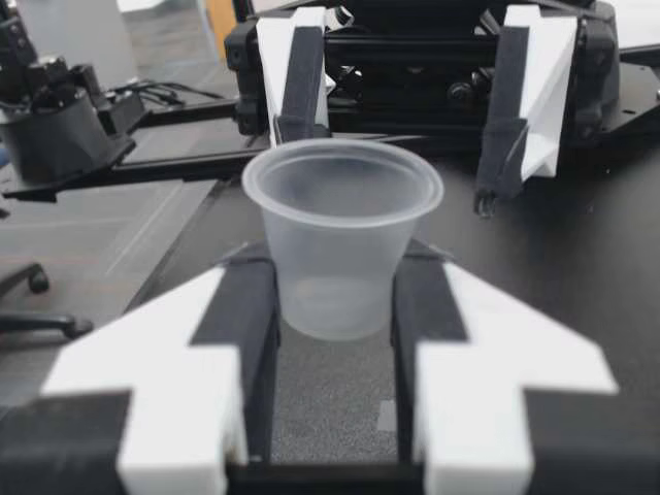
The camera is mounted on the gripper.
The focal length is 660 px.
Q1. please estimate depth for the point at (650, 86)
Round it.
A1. approx. 0.55 m

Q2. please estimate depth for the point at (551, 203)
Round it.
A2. approx. 0.49 m

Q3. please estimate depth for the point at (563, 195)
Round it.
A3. approx. 0.50 m

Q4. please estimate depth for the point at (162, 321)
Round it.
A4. approx. 0.08 m

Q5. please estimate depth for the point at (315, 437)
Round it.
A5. approx. 0.34 m

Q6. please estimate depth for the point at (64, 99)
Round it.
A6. approx. 0.63 m

